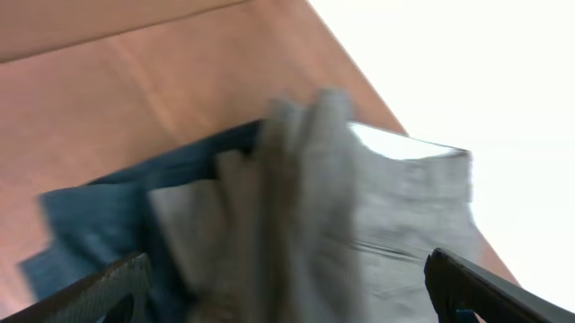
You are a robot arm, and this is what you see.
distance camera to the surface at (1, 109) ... 27.0 cm
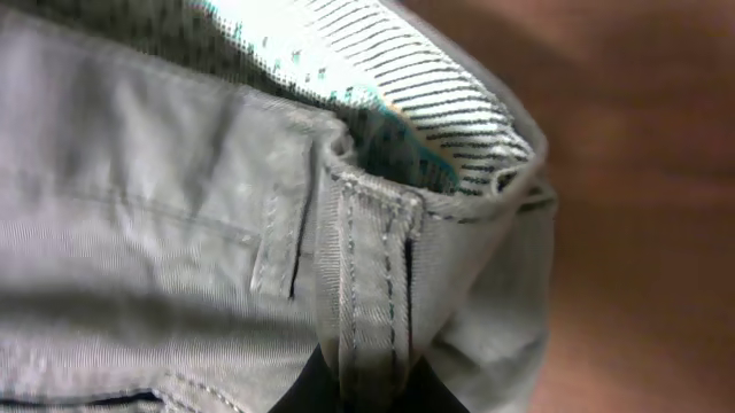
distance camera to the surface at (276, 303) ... 17.3 cm
